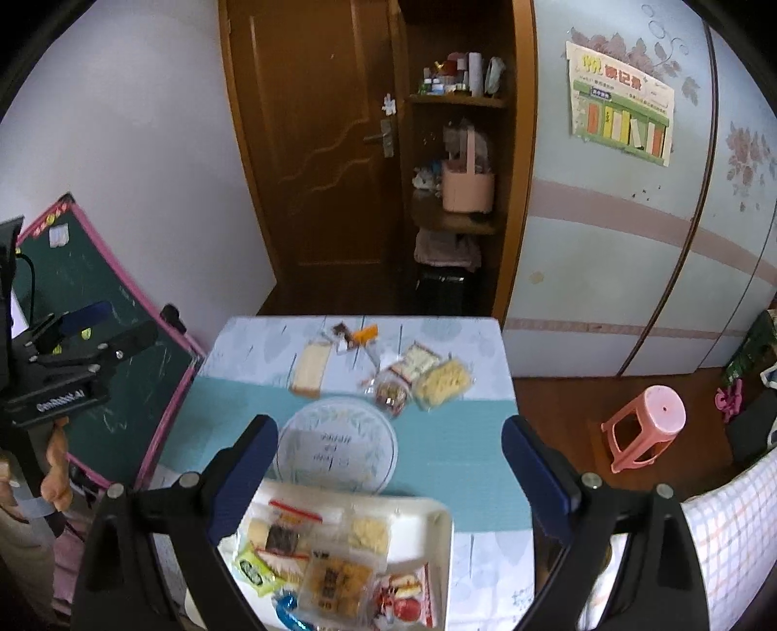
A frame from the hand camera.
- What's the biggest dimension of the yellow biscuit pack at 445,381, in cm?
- About 10.9 cm, I think.
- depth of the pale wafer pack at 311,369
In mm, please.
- Roughly 556 mm from the viewpoint.
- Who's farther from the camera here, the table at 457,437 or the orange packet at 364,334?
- Looks like the orange packet.
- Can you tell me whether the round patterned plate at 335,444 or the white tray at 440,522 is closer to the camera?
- the white tray
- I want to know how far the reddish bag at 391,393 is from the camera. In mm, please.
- It's 485 mm away.
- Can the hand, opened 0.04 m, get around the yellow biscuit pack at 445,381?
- no
